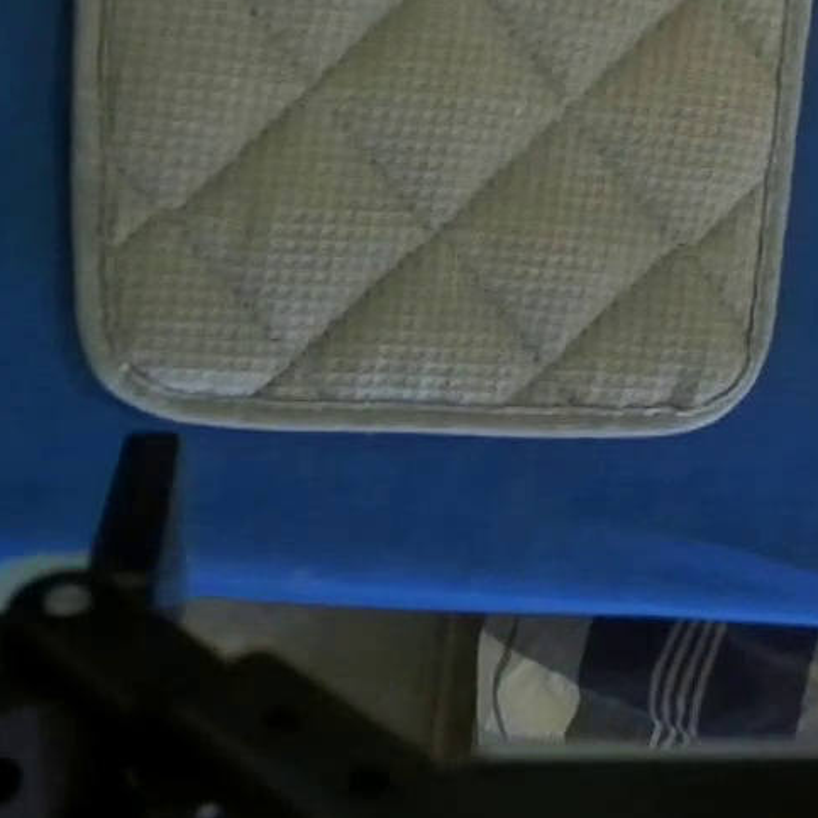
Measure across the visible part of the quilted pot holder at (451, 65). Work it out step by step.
True size ≈ 20.9 cm
Edge pixels: (73, 55), (802, 73)
Apparent size = √((802 − 73)² + (73 − 55)²) = 729 px
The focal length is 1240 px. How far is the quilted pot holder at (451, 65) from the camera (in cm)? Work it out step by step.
Depth = focal length × true size ÷ apparent size = 1240 × 20.9 ÷ 729 = 35.6 cm
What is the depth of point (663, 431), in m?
0.37
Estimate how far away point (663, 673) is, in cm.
78.2
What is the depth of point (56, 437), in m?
0.34
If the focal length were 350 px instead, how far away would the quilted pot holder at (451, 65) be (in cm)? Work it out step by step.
Depth = focal length × true size ÷ apparent size = 350 × 20.9 ÷ 729 = 10.0 cm
